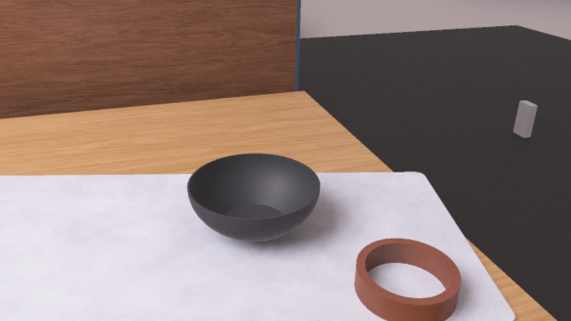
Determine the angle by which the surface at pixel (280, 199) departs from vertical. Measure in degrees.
51°
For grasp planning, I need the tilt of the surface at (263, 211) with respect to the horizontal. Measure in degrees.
0°
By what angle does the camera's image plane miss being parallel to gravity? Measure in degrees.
27°
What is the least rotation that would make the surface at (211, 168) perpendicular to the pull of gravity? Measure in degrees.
81°
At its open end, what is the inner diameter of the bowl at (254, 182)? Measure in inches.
5.4 inches
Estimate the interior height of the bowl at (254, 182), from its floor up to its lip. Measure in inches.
2.0 inches
